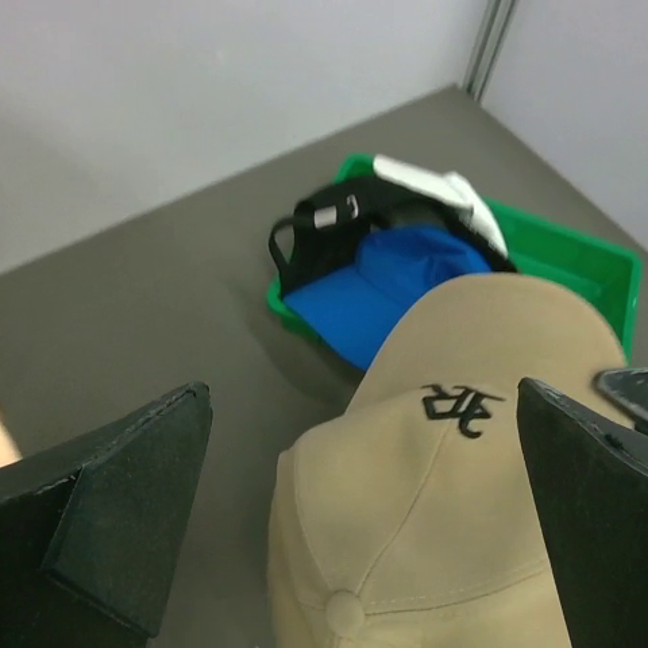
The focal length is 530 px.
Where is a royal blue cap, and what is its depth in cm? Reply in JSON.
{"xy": [355, 304], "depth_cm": 51.6}
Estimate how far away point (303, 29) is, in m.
0.591
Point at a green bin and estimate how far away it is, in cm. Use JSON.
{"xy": [601, 270], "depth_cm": 64.4}
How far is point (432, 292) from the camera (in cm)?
36.1
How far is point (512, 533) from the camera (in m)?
0.224
